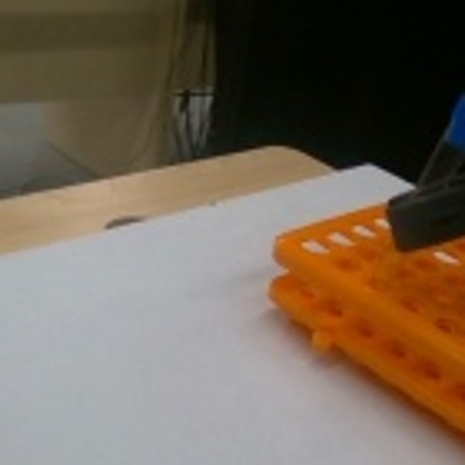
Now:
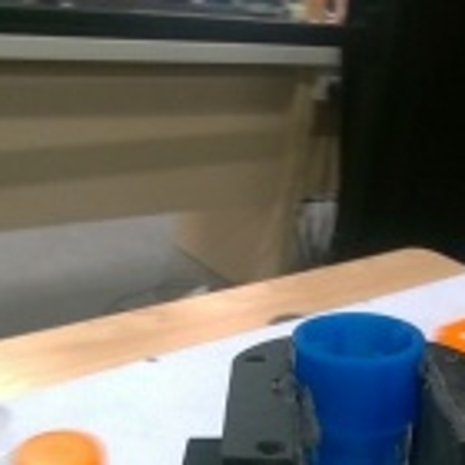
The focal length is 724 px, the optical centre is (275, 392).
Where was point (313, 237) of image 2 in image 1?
[192, 134]
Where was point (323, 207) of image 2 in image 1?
[202, 101]
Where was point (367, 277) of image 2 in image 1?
[221, 176]
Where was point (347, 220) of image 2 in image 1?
[222, 116]
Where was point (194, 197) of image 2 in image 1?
[58, 85]
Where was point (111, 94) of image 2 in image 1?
out of view
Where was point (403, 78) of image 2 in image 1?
out of view
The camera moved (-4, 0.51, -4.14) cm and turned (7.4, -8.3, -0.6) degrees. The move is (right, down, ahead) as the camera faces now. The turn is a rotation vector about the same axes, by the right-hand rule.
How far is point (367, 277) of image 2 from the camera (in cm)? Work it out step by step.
In image 1: (221, 176)
Lens distortion: small
Without the rotation = (221, 176) rotated by (-7.4, 8.3, 0.6) degrees = (328, 275)
Disparity in x = 328 - 367 = -39 px
Pixels from centre = 328 - 275 = 53 px
Depth = (focal length * move right - pixels from centre * move ahead) / disparity = (724 * (-4) - 53 * (-4.14)) / (-39) = (-2896 - (-219.42)) / (-39) = -2676.58 / (-39) = 68.6 cm
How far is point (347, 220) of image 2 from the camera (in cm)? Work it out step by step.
In image 1: (222, 116)
Lens distortion: small
Without the rotation = (222, 116) rotated by (-7.4, 8.3, 0.6) degrees = (330, 219)
Disparity in x = 330 - 347 = -17 px
Pixels from centre = 330 - 275 = 55 px
Depth = (focal length * move right - pixels from centre * move ahead) / disparity = (724 * (-4) - 55 * (-4.14)) / (-17) = (-2896 - (-227.7)) / (-17) = -2668.3 / (-17) = 157.0 cm
